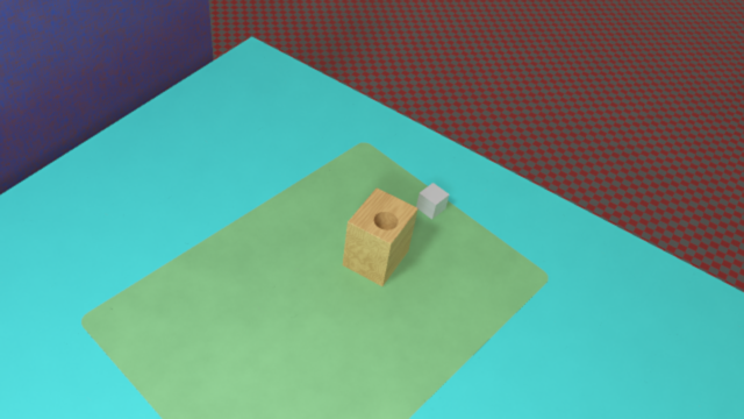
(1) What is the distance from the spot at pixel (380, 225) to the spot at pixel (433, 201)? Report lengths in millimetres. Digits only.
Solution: 102
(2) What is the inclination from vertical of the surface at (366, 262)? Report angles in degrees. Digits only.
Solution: 0
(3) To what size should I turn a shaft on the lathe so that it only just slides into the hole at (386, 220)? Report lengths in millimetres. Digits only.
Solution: 27
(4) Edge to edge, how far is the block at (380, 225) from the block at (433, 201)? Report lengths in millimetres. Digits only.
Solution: 63
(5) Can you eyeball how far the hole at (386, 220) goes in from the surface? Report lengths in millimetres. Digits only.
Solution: 22
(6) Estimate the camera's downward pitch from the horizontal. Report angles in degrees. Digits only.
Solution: 47
